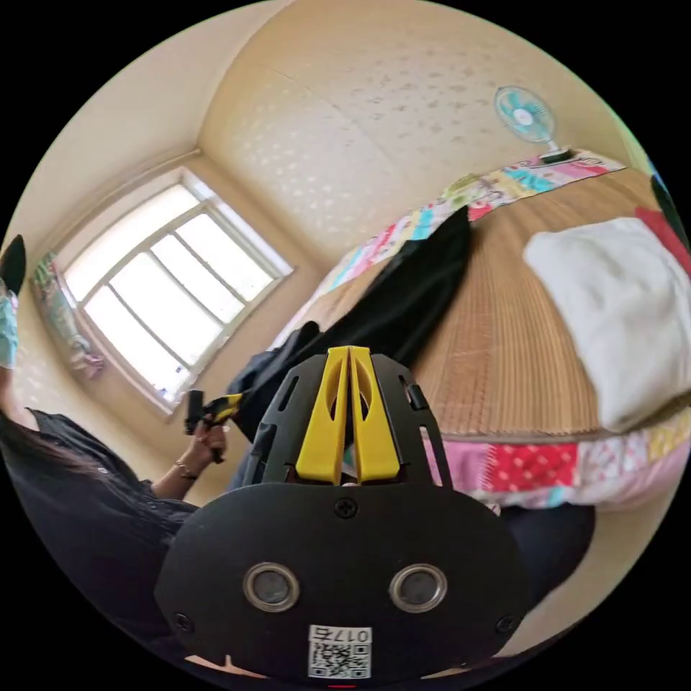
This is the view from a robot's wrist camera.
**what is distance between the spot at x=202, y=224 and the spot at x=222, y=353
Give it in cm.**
Around 140.3 cm.

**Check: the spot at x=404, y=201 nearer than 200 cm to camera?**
Yes.

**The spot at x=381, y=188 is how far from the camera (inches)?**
Around 44.0 in.

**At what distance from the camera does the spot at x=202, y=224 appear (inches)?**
Around 59.5 in.

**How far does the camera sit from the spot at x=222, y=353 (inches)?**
Around 58.1 in.

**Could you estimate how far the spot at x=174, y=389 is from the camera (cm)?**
Around 127.7 cm.

